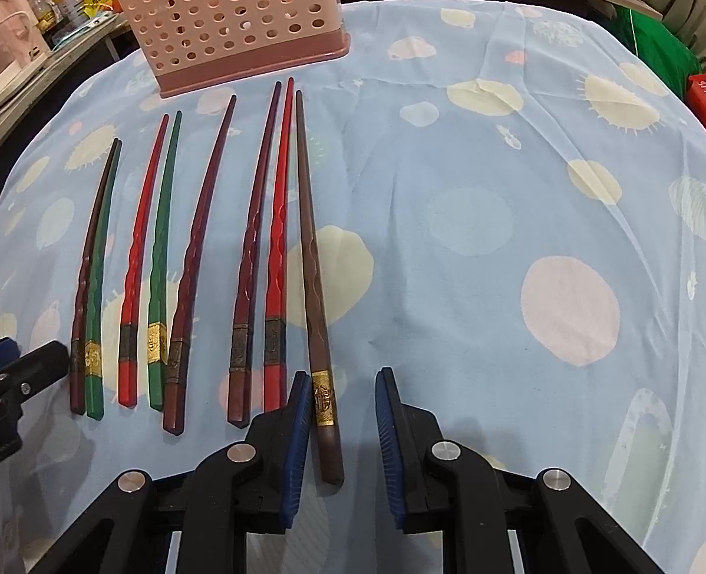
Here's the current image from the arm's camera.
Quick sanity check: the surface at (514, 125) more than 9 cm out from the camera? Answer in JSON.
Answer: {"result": true}
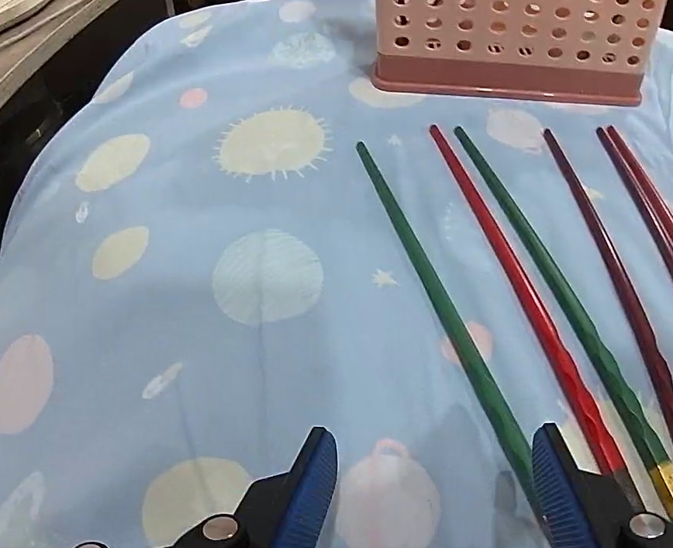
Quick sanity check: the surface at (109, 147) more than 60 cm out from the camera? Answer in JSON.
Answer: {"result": false}
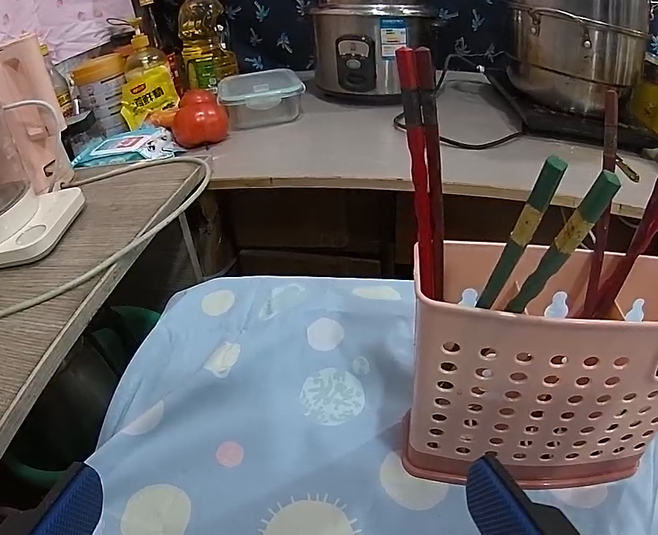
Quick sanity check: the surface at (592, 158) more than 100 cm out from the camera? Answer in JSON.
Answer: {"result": false}
